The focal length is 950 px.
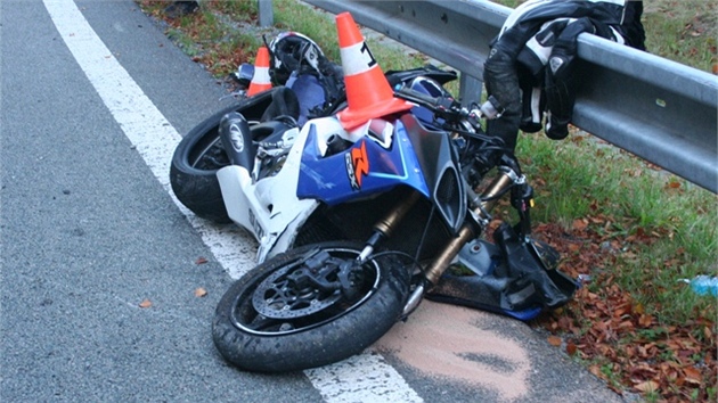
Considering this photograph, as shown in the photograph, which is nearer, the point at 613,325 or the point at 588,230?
the point at 613,325

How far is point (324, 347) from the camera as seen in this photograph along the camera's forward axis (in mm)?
3361

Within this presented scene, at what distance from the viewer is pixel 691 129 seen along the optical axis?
12.2ft

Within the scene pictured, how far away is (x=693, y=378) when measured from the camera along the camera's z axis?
11.3 ft

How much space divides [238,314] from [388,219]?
2.31 feet

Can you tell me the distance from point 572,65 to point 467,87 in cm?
125

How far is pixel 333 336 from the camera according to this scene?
3.38 metres

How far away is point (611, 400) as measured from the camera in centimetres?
333

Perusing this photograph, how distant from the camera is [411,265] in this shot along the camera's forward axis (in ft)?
13.0

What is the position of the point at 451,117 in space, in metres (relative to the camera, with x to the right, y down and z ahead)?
(0.39, -0.35, 4.02)

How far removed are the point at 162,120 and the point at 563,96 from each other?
2.90 metres

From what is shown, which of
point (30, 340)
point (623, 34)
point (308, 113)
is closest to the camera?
point (30, 340)

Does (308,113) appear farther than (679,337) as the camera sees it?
Yes

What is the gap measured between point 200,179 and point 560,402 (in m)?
2.25

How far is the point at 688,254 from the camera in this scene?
4.31m

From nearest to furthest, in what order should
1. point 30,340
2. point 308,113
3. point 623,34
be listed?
point 30,340
point 623,34
point 308,113

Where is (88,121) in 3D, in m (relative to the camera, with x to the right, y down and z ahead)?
(-1.77, -0.52, 6.20)

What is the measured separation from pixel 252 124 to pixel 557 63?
1.90 meters

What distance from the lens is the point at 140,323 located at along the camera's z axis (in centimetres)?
377

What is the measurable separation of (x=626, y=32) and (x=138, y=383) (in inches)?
106

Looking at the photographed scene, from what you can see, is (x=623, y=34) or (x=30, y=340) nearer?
(x=30, y=340)

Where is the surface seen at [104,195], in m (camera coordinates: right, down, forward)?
(-1.36, -0.03, 5.09)

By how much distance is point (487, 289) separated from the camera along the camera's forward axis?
3955 mm
